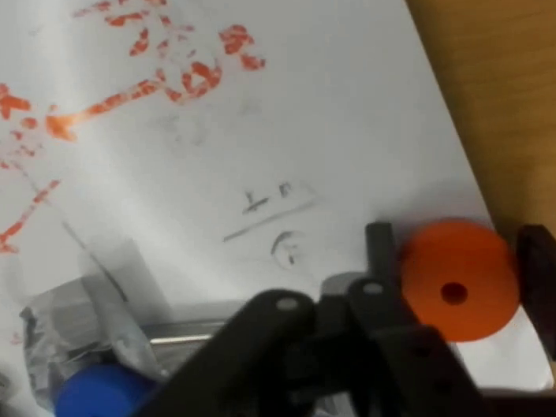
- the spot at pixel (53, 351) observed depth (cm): 22
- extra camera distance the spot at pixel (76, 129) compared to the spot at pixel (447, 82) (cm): 3
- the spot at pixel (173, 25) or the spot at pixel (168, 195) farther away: spot at pixel (168, 195)
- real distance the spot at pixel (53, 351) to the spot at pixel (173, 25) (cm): 13
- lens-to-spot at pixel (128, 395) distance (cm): 20
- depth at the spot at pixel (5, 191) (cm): 20
